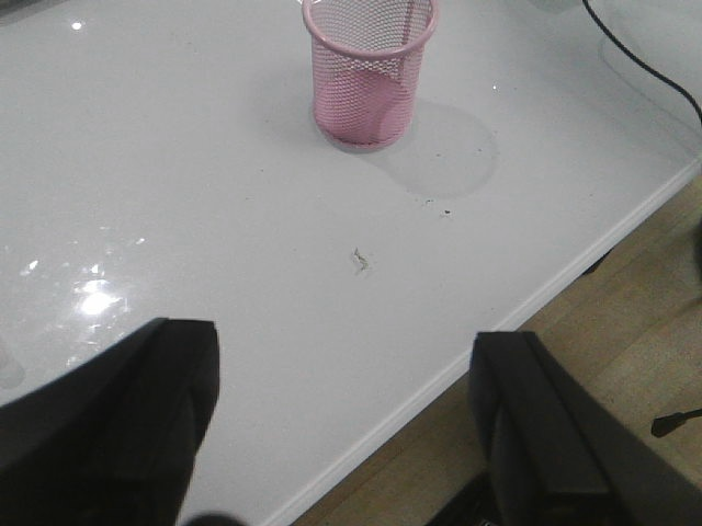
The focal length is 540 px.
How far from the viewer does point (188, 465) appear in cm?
9.9

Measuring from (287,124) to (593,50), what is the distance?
0.28m

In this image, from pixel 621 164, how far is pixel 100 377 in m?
0.42

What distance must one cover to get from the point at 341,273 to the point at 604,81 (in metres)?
0.28

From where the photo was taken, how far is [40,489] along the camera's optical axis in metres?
0.07

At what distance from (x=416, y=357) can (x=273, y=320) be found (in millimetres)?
94

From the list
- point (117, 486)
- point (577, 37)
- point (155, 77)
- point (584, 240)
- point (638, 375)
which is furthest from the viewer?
point (638, 375)

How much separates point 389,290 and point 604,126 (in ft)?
0.75

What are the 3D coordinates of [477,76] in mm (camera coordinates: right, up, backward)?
(106, 139, -458)

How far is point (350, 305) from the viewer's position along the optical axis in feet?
1.16

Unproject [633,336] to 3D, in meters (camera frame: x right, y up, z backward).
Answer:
(0.578, -0.197, -1.119)

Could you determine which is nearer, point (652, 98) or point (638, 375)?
point (652, 98)

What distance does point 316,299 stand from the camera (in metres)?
0.36

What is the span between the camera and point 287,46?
1.533ft

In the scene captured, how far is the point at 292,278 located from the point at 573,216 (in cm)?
20.7

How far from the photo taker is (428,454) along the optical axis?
0.98m

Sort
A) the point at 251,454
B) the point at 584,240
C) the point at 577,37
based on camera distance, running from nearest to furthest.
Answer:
the point at 251,454 < the point at 584,240 < the point at 577,37

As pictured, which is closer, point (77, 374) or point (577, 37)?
point (77, 374)

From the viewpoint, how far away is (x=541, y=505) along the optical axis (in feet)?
0.25

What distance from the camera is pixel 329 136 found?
0.42 meters

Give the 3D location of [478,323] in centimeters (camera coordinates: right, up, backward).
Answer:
(8.2, -5.4, -35.1)

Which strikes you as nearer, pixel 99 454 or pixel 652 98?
pixel 99 454

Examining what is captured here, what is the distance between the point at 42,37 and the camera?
0.46 meters
